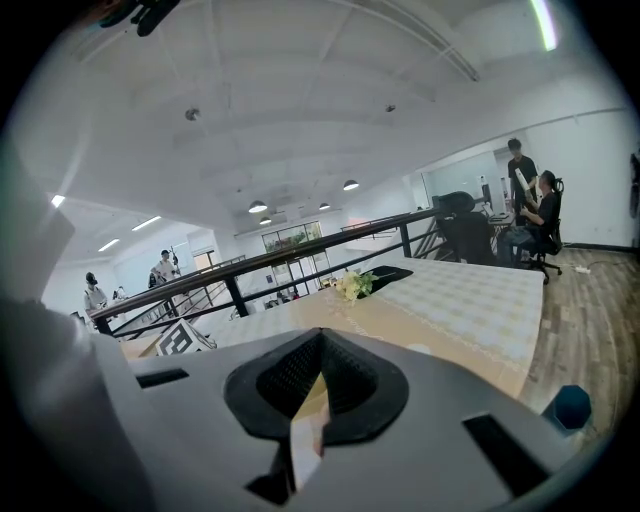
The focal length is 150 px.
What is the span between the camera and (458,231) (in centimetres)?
89.2

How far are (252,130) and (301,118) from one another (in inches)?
43.56

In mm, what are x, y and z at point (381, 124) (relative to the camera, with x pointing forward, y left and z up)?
(3260, -1632, 3597)

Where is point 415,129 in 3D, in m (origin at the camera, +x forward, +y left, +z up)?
(2.936, -2.460, 3.308)

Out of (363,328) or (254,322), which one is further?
(254,322)

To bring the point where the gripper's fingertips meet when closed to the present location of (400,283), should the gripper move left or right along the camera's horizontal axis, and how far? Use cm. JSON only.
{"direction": "right", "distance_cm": 35.9}

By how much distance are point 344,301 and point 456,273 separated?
0.514 metres

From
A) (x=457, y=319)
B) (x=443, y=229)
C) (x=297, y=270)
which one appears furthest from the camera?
(x=297, y=270)

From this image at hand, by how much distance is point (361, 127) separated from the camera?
332.5cm

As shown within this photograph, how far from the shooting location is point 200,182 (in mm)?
3335

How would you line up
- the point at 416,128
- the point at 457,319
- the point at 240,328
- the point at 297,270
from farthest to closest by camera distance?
the point at 297,270 → the point at 416,128 → the point at 240,328 → the point at 457,319

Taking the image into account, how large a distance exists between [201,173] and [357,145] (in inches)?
184.78

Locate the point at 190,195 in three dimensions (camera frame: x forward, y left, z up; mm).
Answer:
(2893, 3260, 1457)

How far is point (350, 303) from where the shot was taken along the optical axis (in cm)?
58.6

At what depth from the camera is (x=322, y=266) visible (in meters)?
8.938

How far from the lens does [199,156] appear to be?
2597mm

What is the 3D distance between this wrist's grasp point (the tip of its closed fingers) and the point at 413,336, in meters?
0.355

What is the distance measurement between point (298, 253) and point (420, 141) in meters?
4.508

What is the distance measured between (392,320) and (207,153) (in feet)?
14.672

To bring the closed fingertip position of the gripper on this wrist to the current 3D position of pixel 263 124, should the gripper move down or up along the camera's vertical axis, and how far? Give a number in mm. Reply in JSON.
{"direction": "up", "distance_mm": 2824}

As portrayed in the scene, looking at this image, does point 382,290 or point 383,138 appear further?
point 383,138

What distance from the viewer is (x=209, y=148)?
2.526 metres

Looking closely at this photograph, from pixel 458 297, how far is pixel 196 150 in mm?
4552

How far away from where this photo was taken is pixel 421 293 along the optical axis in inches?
19.49

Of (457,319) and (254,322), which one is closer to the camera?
(457,319)

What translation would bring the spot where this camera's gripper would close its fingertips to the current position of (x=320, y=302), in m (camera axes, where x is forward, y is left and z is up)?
(0.557, 0.002, -0.165)

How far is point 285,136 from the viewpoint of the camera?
3096 mm
